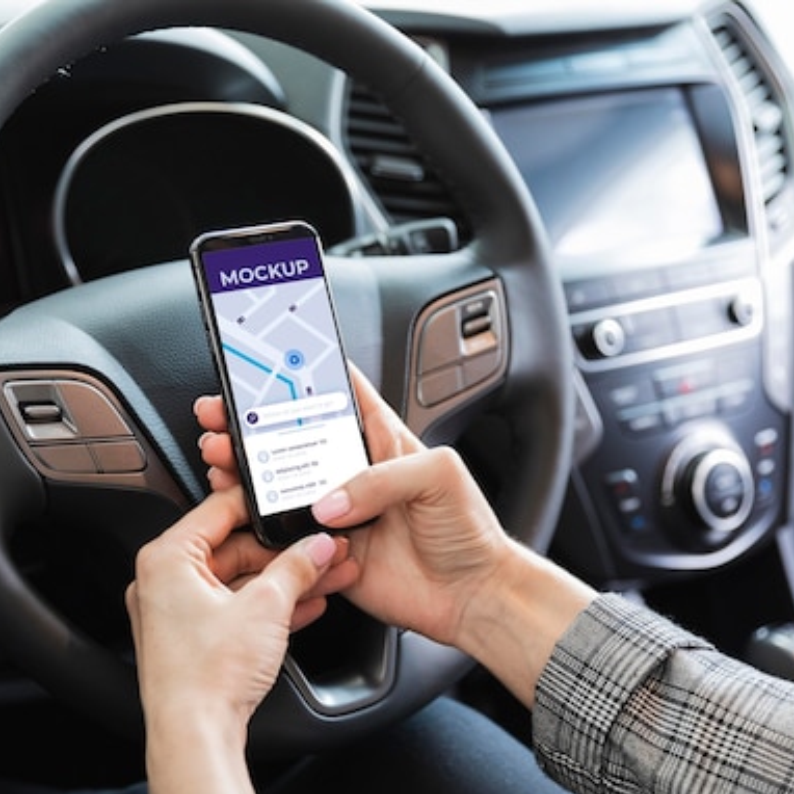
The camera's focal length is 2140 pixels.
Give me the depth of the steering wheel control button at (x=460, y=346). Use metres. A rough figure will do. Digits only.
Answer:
1.2
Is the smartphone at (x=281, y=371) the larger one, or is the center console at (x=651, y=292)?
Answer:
center console
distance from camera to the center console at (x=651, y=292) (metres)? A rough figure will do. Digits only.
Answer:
1.4
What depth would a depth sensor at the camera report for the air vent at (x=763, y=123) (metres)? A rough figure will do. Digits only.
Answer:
1.5
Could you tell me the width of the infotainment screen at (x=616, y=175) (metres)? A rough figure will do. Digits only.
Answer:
0.2
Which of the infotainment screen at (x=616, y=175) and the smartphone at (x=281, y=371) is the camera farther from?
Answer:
infotainment screen
